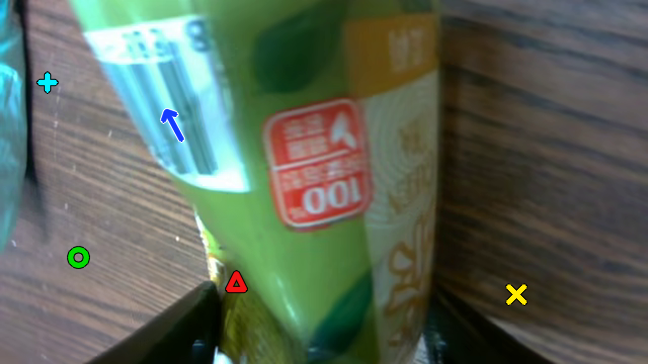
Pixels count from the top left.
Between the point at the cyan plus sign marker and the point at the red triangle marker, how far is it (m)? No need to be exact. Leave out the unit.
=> 0.11
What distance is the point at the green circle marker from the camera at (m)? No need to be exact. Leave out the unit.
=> 0.15
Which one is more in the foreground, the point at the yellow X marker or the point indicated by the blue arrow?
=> point indicated by the blue arrow
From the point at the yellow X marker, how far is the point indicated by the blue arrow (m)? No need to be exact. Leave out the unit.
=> 0.10
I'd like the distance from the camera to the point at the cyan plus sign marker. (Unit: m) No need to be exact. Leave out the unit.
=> 0.12
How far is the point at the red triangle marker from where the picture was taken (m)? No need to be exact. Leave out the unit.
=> 0.07
